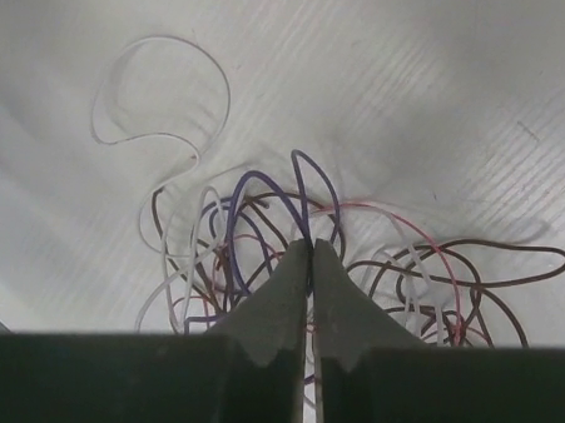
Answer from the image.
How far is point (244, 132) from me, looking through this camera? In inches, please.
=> 8.8 in
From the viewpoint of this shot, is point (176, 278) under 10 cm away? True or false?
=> false
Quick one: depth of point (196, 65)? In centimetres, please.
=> 22.2 cm
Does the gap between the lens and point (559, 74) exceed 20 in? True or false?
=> false
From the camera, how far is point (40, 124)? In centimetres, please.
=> 25.4 cm
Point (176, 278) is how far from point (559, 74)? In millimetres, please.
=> 199 mm
